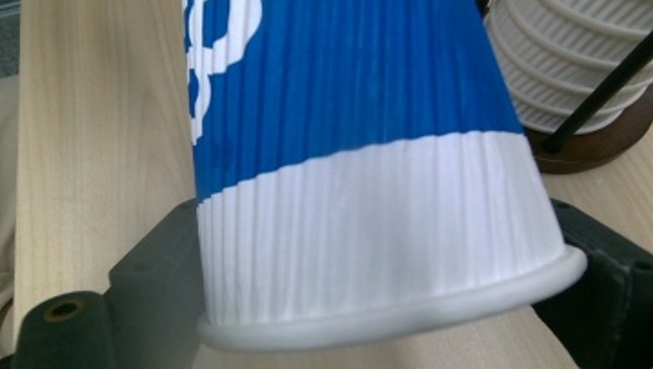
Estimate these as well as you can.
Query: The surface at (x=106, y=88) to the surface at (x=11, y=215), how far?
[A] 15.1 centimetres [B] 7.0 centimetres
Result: [A] 15.1 centimetres
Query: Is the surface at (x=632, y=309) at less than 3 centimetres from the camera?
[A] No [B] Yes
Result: [A] No
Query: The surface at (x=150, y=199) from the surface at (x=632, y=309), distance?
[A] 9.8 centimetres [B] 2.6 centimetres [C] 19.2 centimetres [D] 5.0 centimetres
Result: [C] 19.2 centimetres
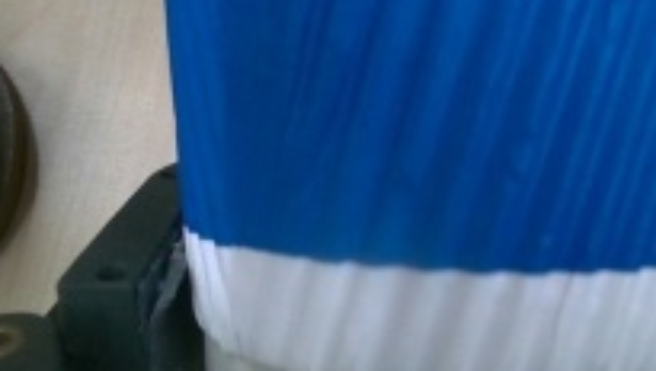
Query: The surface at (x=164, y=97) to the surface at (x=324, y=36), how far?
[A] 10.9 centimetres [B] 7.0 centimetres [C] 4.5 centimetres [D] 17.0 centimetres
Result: [D] 17.0 centimetres
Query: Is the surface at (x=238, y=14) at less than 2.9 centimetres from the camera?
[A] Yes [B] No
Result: [B] No
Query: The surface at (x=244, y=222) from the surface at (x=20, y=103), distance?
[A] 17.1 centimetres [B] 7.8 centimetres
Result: [A] 17.1 centimetres
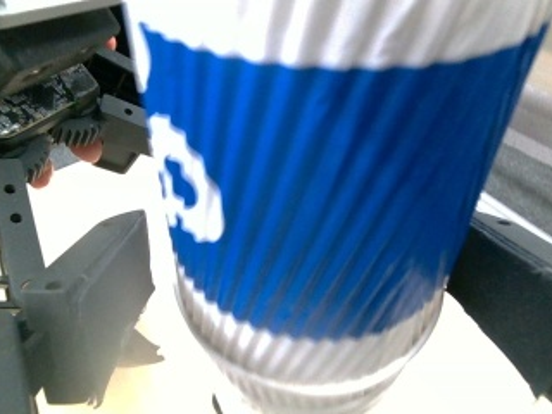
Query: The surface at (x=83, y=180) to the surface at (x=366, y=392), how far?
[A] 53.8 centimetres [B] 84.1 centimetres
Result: [A] 53.8 centimetres
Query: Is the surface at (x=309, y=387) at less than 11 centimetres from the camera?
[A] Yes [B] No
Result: [A] Yes
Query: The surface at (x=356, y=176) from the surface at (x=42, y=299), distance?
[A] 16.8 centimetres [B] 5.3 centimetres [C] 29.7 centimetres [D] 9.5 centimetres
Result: [B] 5.3 centimetres
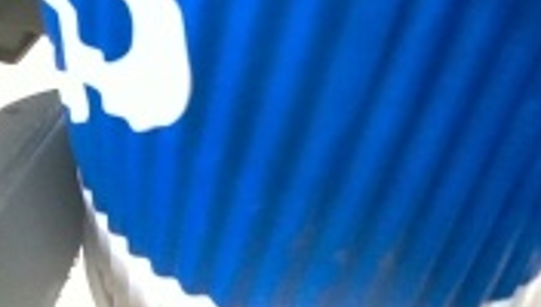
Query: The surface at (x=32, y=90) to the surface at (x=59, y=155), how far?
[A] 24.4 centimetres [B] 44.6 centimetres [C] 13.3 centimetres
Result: [B] 44.6 centimetres
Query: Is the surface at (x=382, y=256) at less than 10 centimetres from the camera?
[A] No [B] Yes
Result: [B] Yes
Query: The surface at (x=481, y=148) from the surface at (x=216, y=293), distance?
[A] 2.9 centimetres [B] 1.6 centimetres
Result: [A] 2.9 centimetres
